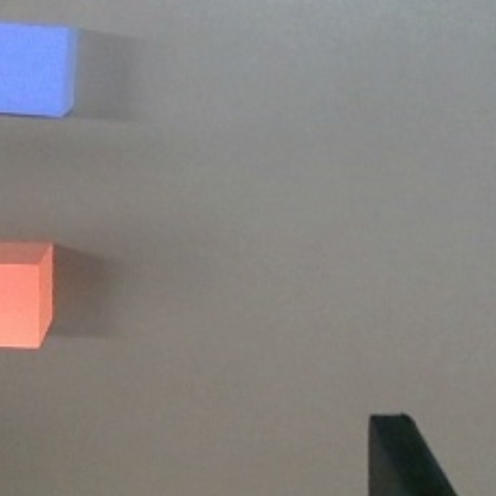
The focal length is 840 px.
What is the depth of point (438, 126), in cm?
61.9
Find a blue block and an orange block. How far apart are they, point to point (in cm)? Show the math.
Blue block: pixel (27, 63), depth ≈ 55.7 cm
Orange block: pixel (3, 280), depth ≈ 58.1 cm
Gap in the image plane ≈ 15.0 cm
Depth gap = 58.1 - 55.7 = 2.4 cm
Total distance = √(gap in the image plane² + depth gap²) = √(15.0² + 2.4²) = 15.2 cm
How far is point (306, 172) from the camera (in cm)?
62.6
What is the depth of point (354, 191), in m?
0.627
